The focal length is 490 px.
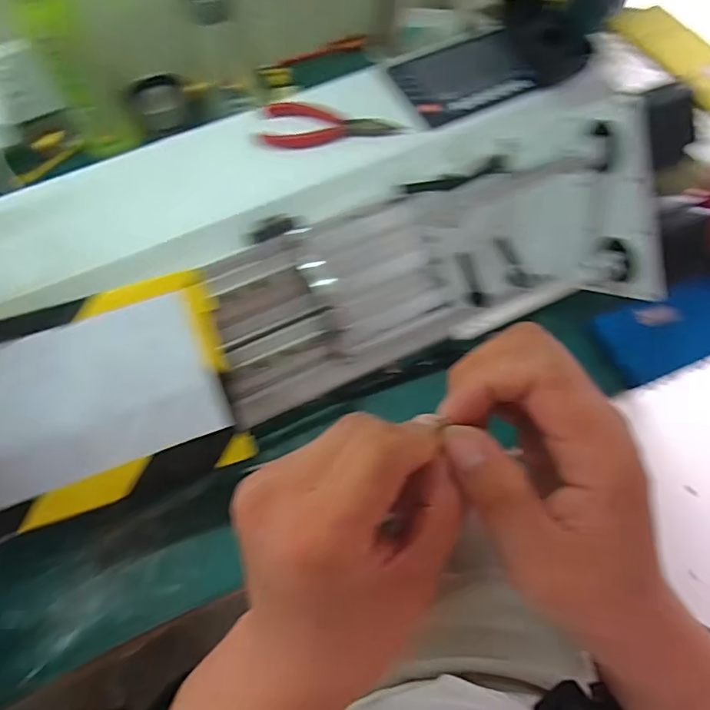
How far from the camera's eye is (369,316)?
0.434m

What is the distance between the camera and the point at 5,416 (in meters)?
0.346

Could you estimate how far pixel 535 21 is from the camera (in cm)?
45.0

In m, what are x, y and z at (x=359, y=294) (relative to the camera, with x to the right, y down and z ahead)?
(0.004, -0.052, 0.425)

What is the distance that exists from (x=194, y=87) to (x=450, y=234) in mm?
401

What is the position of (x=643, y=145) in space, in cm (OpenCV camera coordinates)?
(18.6, -13.5, 31.6)

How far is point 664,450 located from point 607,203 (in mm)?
1043

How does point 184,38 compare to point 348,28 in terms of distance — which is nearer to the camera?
point 348,28

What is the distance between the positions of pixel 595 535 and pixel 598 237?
259 millimetres

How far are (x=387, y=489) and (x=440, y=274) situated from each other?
0.284 meters

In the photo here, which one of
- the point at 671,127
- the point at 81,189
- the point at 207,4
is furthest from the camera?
the point at 207,4

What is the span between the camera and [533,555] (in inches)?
7.56

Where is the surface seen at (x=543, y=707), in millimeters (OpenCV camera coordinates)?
(105, 196, 273)

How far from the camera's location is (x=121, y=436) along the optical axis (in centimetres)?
35.6

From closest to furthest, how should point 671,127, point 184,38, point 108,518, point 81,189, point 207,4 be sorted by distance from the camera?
point 671,127, point 81,189, point 108,518, point 207,4, point 184,38

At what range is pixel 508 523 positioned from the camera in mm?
197

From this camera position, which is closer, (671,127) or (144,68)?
(671,127)

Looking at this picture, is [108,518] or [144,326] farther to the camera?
[108,518]

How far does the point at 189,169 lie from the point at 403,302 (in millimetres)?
213

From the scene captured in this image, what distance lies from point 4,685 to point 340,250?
42.6 cm

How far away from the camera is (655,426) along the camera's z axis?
4.021ft

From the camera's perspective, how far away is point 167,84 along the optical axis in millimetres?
601

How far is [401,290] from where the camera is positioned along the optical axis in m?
0.434
